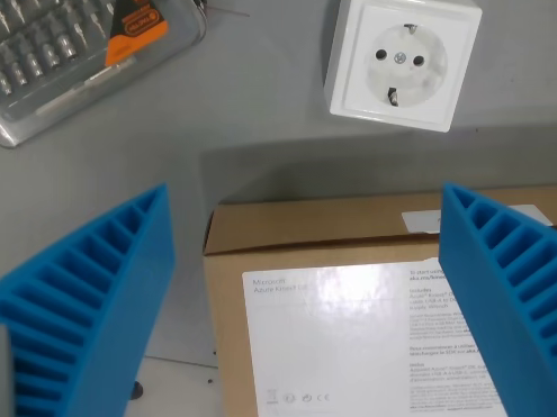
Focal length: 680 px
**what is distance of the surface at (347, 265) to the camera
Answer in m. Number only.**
0.352

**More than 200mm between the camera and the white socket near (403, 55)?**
yes

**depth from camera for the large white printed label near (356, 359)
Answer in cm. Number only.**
37.6

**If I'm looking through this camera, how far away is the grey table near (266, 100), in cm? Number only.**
37.9

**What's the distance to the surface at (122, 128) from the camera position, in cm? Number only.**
38.8

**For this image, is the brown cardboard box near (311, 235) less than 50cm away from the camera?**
yes

